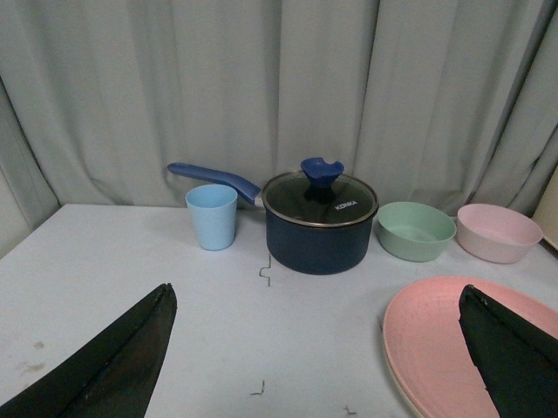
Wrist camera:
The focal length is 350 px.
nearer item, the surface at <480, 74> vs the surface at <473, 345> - The surface at <473, 345>.
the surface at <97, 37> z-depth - 46.2 cm.
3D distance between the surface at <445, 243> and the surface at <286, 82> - 33.0 cm.
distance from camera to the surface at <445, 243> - 51.0 cm.
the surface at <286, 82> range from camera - 49.2 cm.
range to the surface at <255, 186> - 55.4 cm.
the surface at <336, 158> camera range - 56.4 cm.
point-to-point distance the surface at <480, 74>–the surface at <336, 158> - 23.9 cm.
